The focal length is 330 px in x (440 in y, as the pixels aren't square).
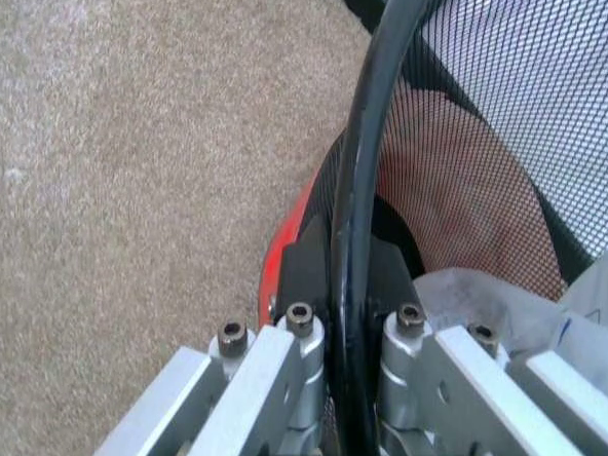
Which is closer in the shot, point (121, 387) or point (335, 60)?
point (121, 387)

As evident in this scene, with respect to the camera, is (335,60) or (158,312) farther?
(335,60)

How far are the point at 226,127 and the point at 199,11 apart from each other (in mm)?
104

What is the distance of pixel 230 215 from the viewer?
360 millimetres

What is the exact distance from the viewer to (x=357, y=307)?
0.325ft

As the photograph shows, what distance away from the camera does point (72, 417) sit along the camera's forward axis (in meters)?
0.295

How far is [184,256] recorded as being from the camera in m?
0.341

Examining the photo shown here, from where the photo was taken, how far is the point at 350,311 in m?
0.099

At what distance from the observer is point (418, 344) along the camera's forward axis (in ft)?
0.292

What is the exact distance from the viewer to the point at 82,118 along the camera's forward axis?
1.068 ft

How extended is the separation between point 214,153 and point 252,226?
72 mm

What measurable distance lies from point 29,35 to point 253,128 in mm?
220

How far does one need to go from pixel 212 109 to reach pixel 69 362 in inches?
9.04

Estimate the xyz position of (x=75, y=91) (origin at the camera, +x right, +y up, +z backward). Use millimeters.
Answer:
(-224, 100, -326)

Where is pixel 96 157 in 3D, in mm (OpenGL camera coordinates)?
(-203, 51, -326)

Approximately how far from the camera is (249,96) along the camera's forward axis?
0.381 metres

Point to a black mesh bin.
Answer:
(472,183)

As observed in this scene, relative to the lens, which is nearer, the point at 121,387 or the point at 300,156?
the point at 121,387
